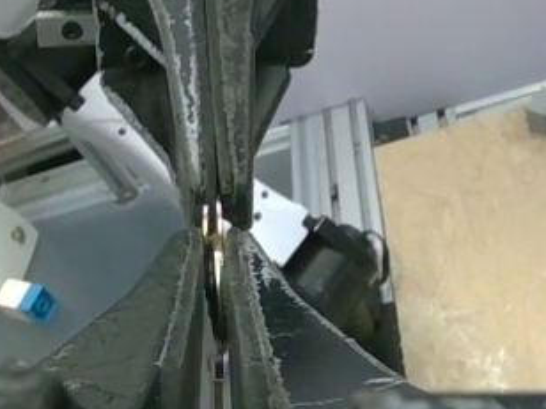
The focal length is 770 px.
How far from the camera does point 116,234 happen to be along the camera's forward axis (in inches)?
35.18

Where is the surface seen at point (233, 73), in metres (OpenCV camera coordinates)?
(-0.008, -0.026, 0.152)

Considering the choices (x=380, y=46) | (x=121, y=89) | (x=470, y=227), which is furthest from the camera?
(x=380, y=46)

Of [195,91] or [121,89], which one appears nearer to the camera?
[195,91]

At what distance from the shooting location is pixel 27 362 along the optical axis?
2.698 feet

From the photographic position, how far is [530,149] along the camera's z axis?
747 millimetres

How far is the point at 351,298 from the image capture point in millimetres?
578

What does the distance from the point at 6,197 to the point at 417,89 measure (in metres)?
0.562

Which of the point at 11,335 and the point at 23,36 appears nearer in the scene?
the point at 23,36

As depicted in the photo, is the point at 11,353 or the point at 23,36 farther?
the point at 11,353

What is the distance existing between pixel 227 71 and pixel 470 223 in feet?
1.975

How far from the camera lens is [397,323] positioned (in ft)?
2.259

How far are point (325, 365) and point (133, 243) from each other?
2.653 feet

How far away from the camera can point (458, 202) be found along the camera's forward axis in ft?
2.427

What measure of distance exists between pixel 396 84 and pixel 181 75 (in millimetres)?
723

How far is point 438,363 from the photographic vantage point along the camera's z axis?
25.55 inches

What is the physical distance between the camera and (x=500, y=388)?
61.7 centimetres

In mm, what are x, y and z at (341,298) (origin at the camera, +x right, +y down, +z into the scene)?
(48, 67, 571)

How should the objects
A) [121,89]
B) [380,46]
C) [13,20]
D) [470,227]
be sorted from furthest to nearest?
[380,46]
[470,227]
[13,20]
[121,89]

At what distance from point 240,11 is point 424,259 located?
585mm

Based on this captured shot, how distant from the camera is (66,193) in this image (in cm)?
97.8

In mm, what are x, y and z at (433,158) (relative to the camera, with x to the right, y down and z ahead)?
(159, -47, 785)

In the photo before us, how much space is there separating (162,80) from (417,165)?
0.617m
